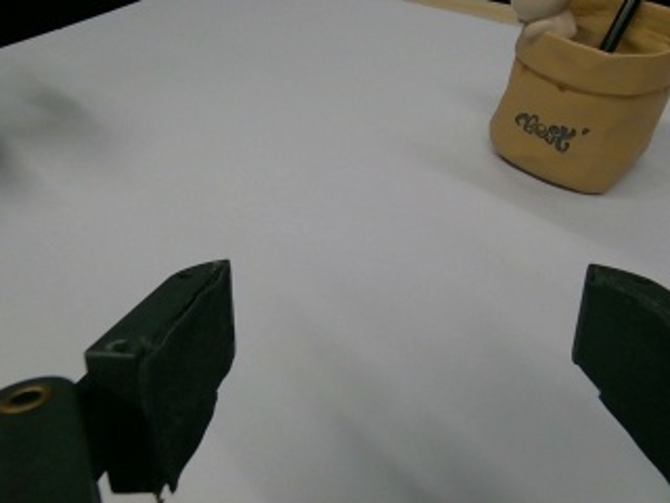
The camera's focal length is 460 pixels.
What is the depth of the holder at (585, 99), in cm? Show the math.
Actual size ≈ 7.3 cm
Edges: (515, 59), (660, 114)
Size in pixels = √((660 − 515)² + (114 − 59)²) = 155 px
Depth = focal length × actual size ÷ size in pixels = 460 × 7.3 ÷ 155 = 21.7 cm
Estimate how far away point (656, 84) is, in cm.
19.9
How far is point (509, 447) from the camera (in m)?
0.160
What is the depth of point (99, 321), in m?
0.216
